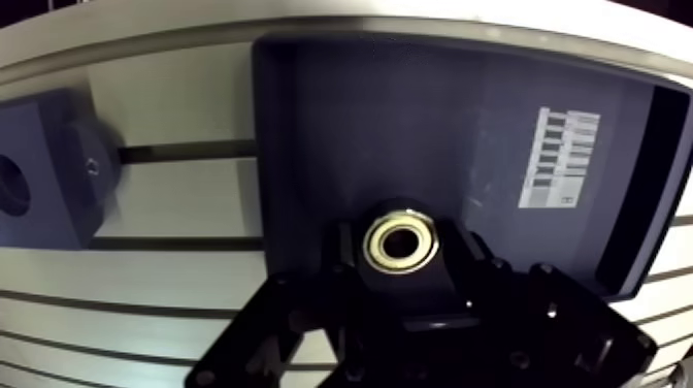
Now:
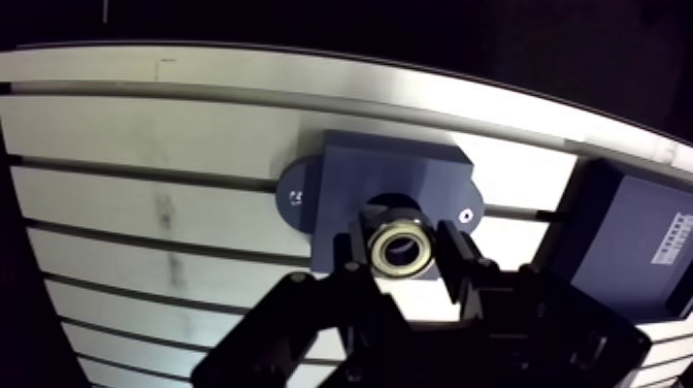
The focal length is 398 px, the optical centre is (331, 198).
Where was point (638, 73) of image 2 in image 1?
out of view
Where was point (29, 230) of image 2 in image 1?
out of view
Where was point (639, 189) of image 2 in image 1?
[406, 71]
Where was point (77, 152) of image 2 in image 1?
out of view
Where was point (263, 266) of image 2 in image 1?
[0, 247]
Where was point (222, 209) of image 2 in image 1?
out of view
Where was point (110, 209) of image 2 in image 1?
out of view
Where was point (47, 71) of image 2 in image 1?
out of view
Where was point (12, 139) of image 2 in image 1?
out of view
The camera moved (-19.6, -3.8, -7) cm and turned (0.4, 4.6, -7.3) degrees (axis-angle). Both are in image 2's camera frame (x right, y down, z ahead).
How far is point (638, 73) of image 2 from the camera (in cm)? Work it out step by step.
Same point in image 1: out of view, so can't triangulate
Depth by eye: about 18.7 cm
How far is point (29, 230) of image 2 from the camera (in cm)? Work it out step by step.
Same point in image 1: out of view, so can't triangulate
Depth by eye: about 23.0 cm
